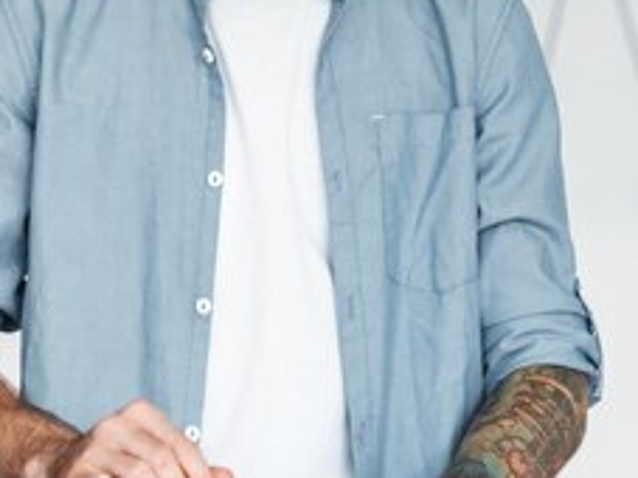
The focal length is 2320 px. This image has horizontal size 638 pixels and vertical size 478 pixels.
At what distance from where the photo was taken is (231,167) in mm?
1906

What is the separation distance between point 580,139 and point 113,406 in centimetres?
218

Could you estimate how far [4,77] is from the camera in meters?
1.87

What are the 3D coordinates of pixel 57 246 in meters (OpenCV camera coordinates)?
(-0.21, 0.01, 1.85)

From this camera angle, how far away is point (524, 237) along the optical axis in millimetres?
1932

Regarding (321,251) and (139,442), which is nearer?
(139,442)

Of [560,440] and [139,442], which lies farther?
[560,440]

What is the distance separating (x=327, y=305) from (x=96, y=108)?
0.81ft

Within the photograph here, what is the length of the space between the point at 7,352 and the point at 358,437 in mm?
2114

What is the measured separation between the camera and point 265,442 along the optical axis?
186 cm

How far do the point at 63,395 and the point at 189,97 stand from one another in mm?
264

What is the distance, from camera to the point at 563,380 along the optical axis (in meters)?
1.87

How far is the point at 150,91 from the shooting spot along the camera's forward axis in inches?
74.5

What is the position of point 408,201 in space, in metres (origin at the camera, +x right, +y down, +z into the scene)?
(0.07, -0.03, 1.91)

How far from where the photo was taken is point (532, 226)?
1.94m

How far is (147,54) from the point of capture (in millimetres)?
1902

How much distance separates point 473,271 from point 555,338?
0.09 metres

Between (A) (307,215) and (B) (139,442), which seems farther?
(A) (307,215)

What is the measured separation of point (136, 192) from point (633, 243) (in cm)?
214

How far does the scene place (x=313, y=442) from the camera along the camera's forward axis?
186 centimetres

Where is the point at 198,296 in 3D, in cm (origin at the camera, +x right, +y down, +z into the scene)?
(-10, 5, 186)
